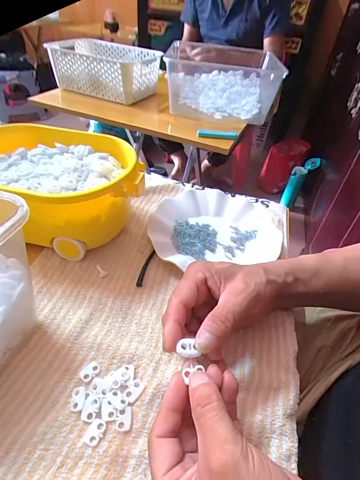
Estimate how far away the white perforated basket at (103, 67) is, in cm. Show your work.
Opposite edges: (44, 47), (159, 70)
True span: about 35.8 cm
Apparent span = sqrt((159 - 44)^2 + (70 - 47)^2) = 117 px
Focal length: about 280 px
Distance = focal length * true span / apparent span = 280 * 35.8 / 117 = 85.7 cm
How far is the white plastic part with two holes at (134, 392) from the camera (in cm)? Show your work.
Opposite edges: (143, 382), (128, 402)
True span: about 2.3 cm
Apparent span = sqrt((143 - 128)^2 + (402 - 382)^2) = 25 px
Distance = focal length * true span / apparent span = 280 * 2.3 / 25 = 25.8 cm
